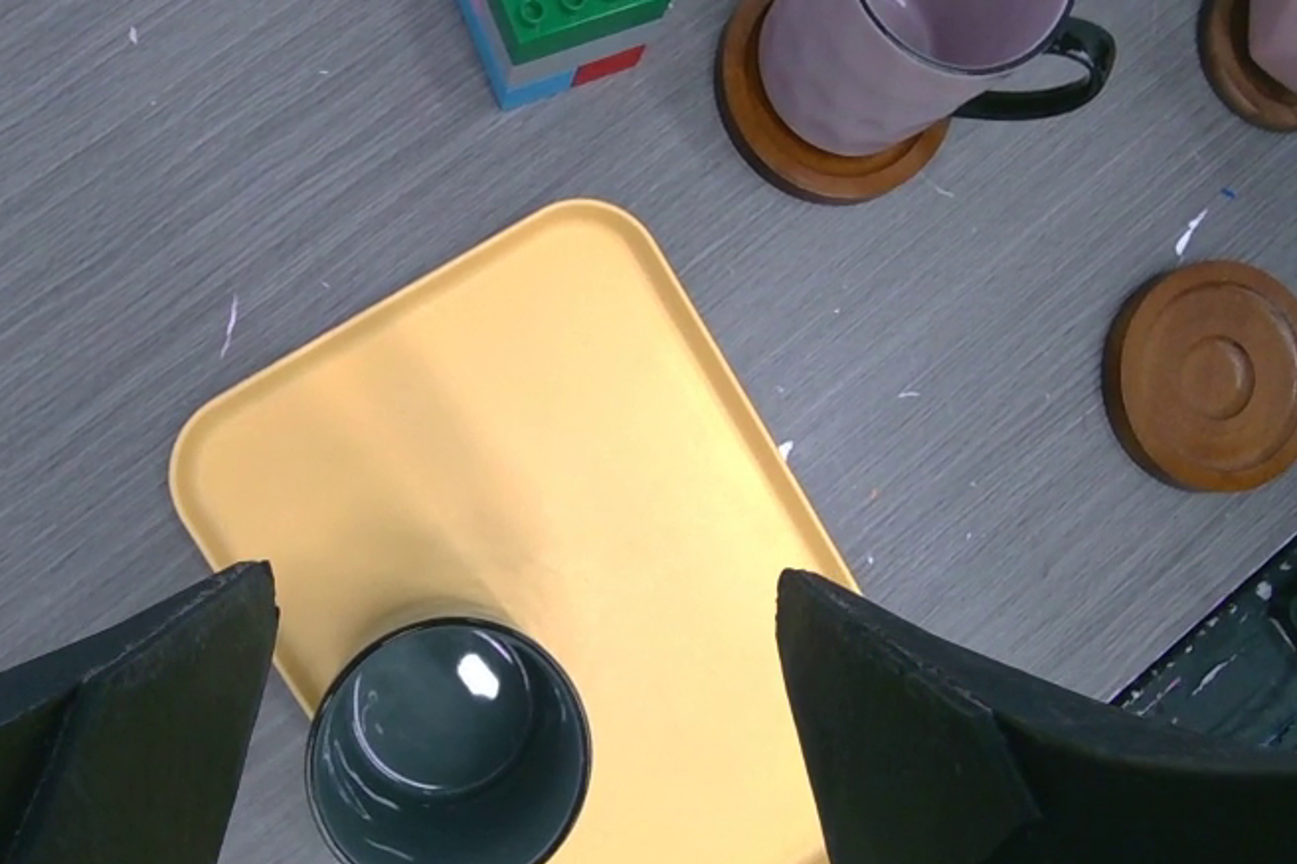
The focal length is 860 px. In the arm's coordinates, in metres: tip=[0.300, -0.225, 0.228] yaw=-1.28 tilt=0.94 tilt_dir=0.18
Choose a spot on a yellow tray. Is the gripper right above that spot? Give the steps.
Yellow tray: pixel (499, 455)
Going straight down, the gripper lands at: (460, 554)
Offset right in the picture ≈ 0.017 m
Offset up in the picture ≈ 0.042 m
Picture right, in the arm's axes = (cos(yaw), sin(yaw)) = (cos(-1.28), sin(-1.28)) = (0.287, -0.958)
Picture up, in the arm's axes = (-sin(yaw), cos(yaw)) = (0.958, 0.287)
Move = offset right × picture right + offset up × picture up = 0.017 × (0.287, -0.958) + 0.042 × (0.958, 0.287) = (0.045, -0.004) m
Target = tip + move = (0.300, -0.225) + (0.045, -0.004) = (0.345, -0.229) m
Length of the move = √(0.045² + (-0.004)²) = 0.045 m
Lined up (within 0.02 m)? 0.045 ≥ 0.02, so no
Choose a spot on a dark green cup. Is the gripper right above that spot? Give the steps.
Dark green cup: pixel (447, 746)
Going straight down, the gripper lands at: (460, 554)
Offset right in the picture ≈ -0.005 m
Offset up in the picture ≈ -0.077 m
Picture right, in the arm's axes = (cos(yaw), sin(yaw)) = (cos(-1.28), sin(-1.28)) = (0.287, -0.958)
Picture up, in the arm's axes = (-sin(yaw), cos(yaw)) = (0.958, 0.287)
Move = offset right × picture right + offset up × picture up = -0.005 × (0.287, -0.958) + (-0.077) × (0.958, 0.287) = (-0.075, -0.017) m
Target = tip + move = (0.300, -0.225) + (-0.075, -0.017) = (0.225, -0.242) m
Length of the move = √((-0.075)² + (-0.017)²) = 0.077 m
Lined up (within 0.02 m)? 0.077 ≥ 0.02, so no
